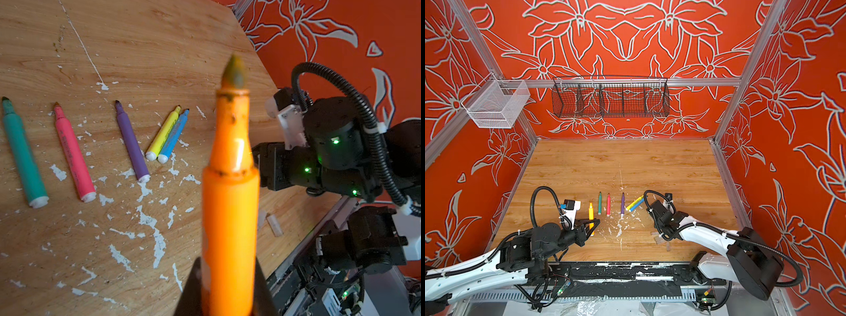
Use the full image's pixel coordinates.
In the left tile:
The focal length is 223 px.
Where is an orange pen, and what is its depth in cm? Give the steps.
Position in the image: (229, 208)
Edge pixels: (202, 200), (258, 202)
Size in pixels = √((258 - 202)² + (202 - 200)²) = 56 px
Actual size ≈ 1.4 cm
Distance = focal length · actual size / size in pixels = 223 · 1.4 / 56 = 5.6 cm
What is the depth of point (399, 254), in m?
0.341
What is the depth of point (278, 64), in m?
0.808
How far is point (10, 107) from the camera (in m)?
0.241
